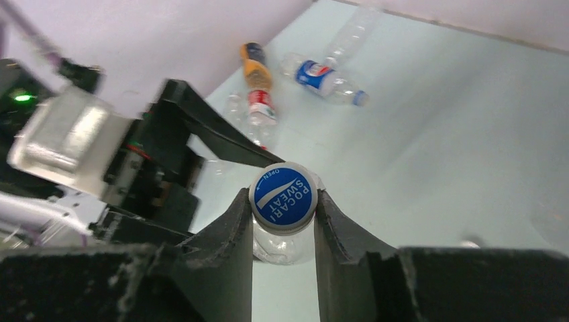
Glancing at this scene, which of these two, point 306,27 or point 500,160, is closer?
point 500,160

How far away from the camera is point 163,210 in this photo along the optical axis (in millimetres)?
228

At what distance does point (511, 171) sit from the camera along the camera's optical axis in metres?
0.437

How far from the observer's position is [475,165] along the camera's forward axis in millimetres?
460

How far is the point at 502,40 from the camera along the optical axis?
0.573 meters

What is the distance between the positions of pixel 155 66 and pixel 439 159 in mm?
659

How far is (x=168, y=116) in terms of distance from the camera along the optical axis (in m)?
0.218

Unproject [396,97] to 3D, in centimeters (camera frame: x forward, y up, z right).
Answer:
(57.9, 12.8, 22.1)

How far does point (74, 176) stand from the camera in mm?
166

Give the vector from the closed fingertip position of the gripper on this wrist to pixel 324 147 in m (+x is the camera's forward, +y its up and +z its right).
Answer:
(0.421, 0.044, 0.074)

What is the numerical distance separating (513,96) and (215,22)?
674 mm

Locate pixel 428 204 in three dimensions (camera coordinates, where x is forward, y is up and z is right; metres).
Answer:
(0.450, -0.068, 0.221)

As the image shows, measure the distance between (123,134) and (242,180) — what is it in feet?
1.333

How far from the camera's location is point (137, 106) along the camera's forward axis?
0.725m

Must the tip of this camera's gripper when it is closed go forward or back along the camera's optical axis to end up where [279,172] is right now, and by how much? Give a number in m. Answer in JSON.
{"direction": "back", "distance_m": 0.025}

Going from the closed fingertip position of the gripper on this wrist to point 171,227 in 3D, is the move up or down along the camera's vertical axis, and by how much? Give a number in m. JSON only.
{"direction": "down", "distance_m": 0.037}

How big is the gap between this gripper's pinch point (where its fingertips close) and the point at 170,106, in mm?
123

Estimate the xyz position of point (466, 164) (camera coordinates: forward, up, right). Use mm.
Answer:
(465, -4, 290)

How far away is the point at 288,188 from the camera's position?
122mm

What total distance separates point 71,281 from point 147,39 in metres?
0.754

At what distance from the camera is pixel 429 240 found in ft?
1.387

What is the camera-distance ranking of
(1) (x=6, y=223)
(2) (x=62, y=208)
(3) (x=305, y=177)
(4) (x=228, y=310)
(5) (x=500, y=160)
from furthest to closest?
(1) (x=6, y=223) > (5) (x=500, y=160) > (2) (x=62, y=208) > (3) (x=305, y=177) > (4) (x=228, y=310)

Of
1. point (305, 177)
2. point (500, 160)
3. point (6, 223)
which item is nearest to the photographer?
point (305, 177)

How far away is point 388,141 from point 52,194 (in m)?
0.490

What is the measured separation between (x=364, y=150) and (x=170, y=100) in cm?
40.3

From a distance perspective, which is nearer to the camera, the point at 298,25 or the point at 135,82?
the point at 135,82
